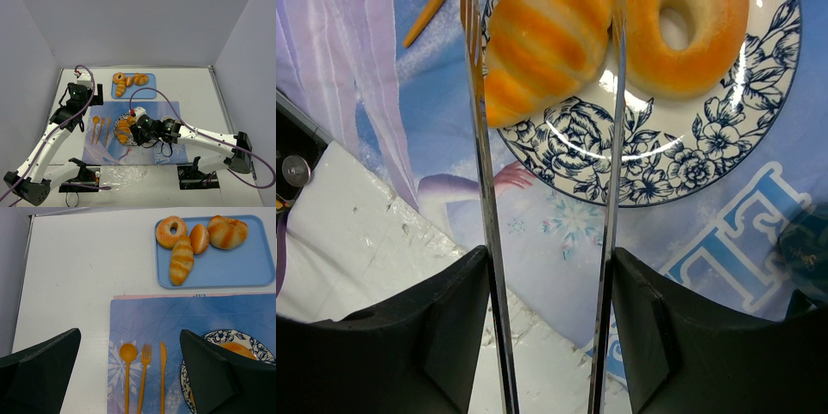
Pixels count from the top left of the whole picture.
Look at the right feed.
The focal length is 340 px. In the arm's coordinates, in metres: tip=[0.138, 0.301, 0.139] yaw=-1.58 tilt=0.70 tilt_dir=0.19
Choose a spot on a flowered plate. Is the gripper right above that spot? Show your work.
Flowered plate: at (681, 172)
Where the gripper would land: (578, 203)
Error right in the image ≈ 0.077 m
Error up in the image ≈ 0.027 m
Image right, in the arm's axes = (cos(yaw), sin(yaw)) = (cos(-1.58), sin(-1.58)) = (-0.009, -1.000)
Image up, in the arm's axes = (-sin(yaw), cos(yaw)) = (1.000, -0.009)
Move = error right × image right + error up × image up = 0.077 × (-0.009, -1.000) + 0.027 × (1.000, -0.009) = (0.026, -0.077) m
Goal = tip + move = (0.138, 0.301) + (0.026, -0.077) = (0.164, 0.224) m
Distance to move = √(0.026² + (-0.077)²) = 0.081 m
Lined up (within 0.02 m)? 0.081 ≥ 0.02, so no
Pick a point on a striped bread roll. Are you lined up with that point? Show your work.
Striped bread roll: at (543, 48)
Where the gripper would land: (578, 203)
Error right in the image ≈ -0.015 m
Error up in the image ≈ 0.104 m
Image right, in the arm's axes = (cos(yaw), sin(yaw)) = (cos(-1.58), sin(-1.58)) = (-0.009, -1.000)
Image up, in the arm's axes = (-sin(yaw), cos(yaw)) = (1.000, -0.009)
Move = error right × image right + error up × image up = -0.015 × (-0.009, -1.000) + 0.104 × (1.000, -0.009) = (0.104, 0.014) m
Goal = tip + move = (0.138, 0.301) + (0.104, 0.014) = (0.242, 0.315) m
Distance to move = √(0.104² + 0.014²) = 0.105 m
Lined up (within 0.02 m)? 0.105 ≥ 0.02, so no
